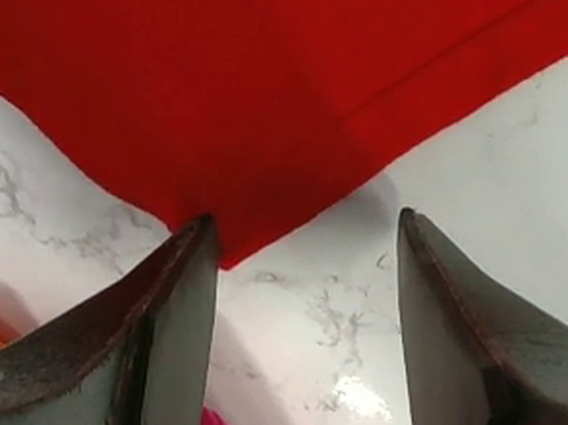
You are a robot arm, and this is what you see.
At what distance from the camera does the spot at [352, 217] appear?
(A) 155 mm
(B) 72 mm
(A) 155 mm
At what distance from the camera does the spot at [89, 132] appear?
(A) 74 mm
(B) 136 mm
(B) 136 mm
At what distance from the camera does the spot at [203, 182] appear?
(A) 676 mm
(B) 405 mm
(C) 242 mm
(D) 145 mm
(D) 145 mm
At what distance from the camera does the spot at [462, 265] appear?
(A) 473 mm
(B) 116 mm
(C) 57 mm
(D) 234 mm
(B) 116 mm
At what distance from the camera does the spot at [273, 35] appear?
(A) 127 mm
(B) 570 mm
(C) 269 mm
(A) 127 mm
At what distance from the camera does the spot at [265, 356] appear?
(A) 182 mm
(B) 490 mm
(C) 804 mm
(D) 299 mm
(A) 182 mm
